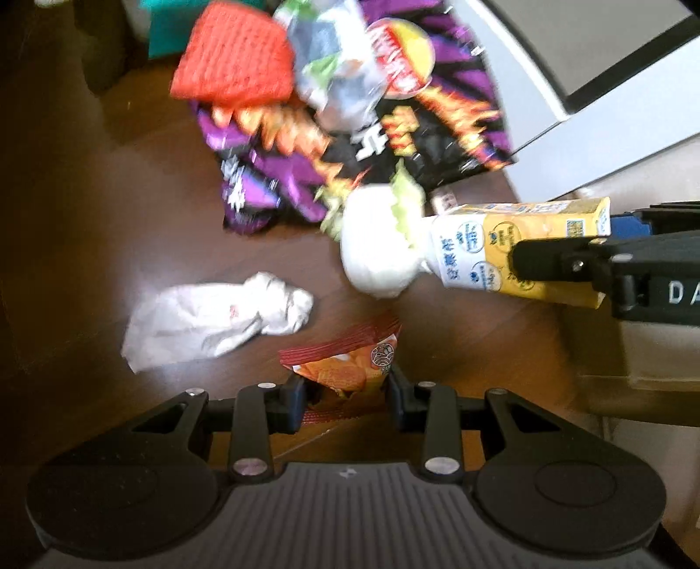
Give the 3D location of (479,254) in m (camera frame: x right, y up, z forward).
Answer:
(0.079, 0.019, 0.180)

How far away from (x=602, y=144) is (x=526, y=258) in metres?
0.199

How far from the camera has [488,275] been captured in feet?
0.585

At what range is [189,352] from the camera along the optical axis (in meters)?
0.216

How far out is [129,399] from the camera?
20.3cm

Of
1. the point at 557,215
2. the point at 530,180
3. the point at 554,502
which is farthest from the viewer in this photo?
the point at 530,180

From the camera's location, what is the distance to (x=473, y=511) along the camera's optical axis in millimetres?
45

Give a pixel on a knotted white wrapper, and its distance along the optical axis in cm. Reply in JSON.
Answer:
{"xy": [219, 320], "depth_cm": 20.8}

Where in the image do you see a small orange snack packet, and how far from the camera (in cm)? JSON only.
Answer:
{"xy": [346, 368], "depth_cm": 12.8}

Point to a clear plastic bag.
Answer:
[337,75]

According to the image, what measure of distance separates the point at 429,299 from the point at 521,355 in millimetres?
140

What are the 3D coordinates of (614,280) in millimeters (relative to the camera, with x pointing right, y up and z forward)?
(102, 2, 92)

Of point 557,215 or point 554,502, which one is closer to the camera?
point 554,502

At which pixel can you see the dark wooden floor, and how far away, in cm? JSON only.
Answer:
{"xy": [110, 219], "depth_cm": 21.9}

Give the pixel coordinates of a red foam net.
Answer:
(232, 75)

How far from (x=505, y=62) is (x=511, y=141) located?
9.4 centimetres

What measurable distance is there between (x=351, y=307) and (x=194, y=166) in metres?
0.179

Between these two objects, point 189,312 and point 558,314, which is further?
point 558,314

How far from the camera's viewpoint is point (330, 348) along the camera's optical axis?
13.3 cm

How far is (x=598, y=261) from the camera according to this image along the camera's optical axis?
0.330 feet

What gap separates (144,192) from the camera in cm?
22.9

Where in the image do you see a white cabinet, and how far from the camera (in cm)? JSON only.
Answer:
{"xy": [569, 88], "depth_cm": 21.4}

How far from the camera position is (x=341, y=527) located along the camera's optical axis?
4.4 centimetres
